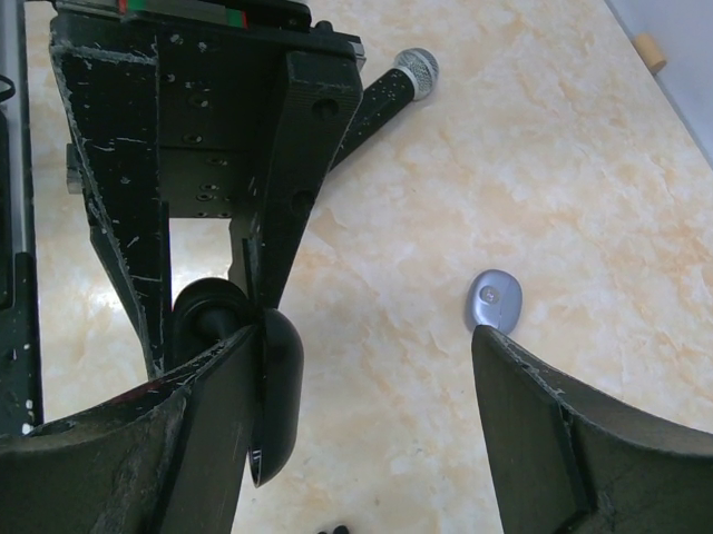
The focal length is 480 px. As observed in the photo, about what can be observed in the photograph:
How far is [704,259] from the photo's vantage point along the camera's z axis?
488mm

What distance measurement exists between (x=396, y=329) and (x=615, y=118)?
38.3cm

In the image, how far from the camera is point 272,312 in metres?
0.152

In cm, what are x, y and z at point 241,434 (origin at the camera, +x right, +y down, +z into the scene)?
(-3.0, 4.3, 12.5)

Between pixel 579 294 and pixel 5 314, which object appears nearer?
pixel 5 314

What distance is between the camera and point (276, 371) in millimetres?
146

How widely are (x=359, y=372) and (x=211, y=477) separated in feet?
0.994

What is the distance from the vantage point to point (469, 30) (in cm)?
58.5

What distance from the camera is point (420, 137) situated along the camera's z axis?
50.9 cm

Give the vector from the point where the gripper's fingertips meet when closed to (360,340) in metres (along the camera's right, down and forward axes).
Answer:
(0.000, 0.042, 0.263)

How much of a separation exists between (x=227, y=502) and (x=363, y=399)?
28.5cm

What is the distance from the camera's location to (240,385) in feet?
0.403

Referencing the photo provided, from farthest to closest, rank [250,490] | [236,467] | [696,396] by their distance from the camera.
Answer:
1. [696,396]
2. [250,490]
3. [236,467]

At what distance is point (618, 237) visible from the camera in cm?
48.7

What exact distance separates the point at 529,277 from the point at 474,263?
5.6 centimetres

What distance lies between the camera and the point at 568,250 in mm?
473

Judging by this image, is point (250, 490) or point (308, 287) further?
point (308, 287)

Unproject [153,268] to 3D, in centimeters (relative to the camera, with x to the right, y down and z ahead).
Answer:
(-6.0, 0.1, 14.6)

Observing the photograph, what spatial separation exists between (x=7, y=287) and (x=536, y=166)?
1.642 feet

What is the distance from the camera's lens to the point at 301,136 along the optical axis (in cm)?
13.8

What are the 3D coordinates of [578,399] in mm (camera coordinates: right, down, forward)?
(41, 25, 87)

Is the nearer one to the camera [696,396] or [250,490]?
[250,490]

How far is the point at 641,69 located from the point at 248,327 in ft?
2.181

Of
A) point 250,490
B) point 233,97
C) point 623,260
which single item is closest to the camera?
point 233,97

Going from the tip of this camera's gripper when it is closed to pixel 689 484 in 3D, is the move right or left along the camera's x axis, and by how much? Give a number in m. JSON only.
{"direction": "right", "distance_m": 0.030}

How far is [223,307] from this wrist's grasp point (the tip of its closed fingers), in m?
0.045

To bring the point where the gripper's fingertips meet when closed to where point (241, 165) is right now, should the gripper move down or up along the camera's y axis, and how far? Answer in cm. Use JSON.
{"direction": "up", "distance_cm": 5.7}
